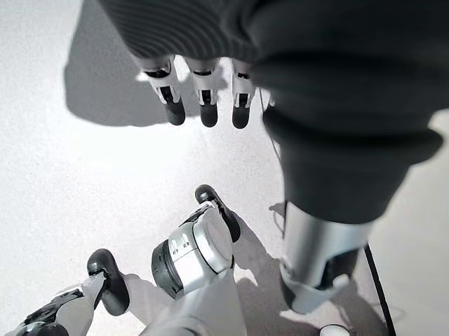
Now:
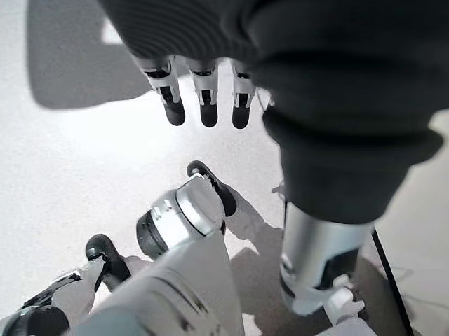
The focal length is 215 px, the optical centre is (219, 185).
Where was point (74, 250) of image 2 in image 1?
[75, 262]
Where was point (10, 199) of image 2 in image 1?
[21, 206]
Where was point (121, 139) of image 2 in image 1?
[136, 158]
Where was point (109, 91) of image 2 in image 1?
[131, 113]
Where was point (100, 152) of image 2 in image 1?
[114, 169]
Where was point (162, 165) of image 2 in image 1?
[172, 186]
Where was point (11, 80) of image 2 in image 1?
[39, 94]
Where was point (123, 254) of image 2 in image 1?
[124, 271]
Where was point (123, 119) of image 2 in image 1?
[140, 140]
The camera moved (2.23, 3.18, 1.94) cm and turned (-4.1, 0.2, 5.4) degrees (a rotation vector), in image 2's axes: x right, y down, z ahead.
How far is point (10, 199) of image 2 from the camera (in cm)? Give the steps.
Match in image 1: (21, 206)
Lens distortion: too large to triangulate
Depth by eye ≈ 67.6 cm
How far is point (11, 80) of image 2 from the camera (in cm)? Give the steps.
Match in image 1: (39, 94)
Lens distortion: too large to triangulate
Depth by eye ≈ 66.8 cm
